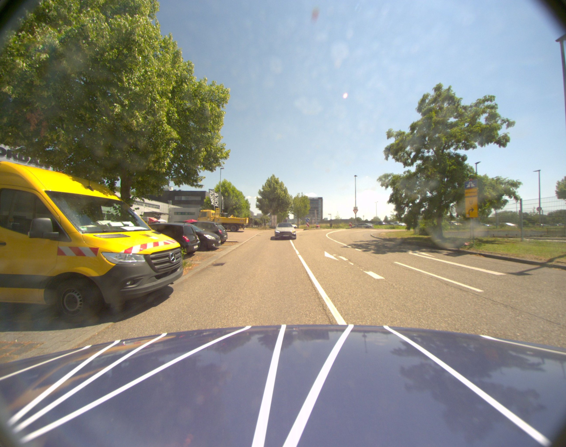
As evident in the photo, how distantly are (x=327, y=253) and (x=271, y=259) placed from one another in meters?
3.36

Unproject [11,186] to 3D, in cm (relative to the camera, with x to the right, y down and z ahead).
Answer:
(-426, -61, 310)

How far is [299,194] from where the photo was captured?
54.6 meters

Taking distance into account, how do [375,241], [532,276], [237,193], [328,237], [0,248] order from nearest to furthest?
1. [0,248]
2. [532,276]
3. [375,241]
4. [328,237]
5. [237,193]

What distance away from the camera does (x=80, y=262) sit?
9.85 ft

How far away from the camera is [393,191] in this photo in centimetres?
1523

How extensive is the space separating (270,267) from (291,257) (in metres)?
2.52

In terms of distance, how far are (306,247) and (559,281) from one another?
9831 millimetres

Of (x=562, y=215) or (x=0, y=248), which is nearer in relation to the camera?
(x=0, y=248)

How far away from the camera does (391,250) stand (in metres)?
11.3

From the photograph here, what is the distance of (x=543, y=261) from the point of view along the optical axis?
677 cm

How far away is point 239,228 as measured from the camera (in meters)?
26.2

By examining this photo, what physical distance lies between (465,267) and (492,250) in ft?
12.8

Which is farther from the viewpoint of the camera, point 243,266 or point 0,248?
point 243,266

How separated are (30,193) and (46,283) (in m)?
1.47

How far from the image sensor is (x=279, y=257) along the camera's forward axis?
9267 millimetres

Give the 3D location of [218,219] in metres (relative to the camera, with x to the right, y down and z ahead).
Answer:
(-8.48, -0.79, 25.69)

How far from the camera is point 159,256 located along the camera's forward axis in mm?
3815

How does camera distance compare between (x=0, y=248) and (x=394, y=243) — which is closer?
(x=0, y=248)

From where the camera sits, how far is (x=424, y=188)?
11.9 metres

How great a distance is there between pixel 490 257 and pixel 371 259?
442 cm

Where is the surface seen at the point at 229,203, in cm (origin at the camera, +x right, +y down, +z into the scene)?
(-1243, -498, 4552)

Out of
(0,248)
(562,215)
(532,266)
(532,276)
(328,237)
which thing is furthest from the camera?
(328,237)
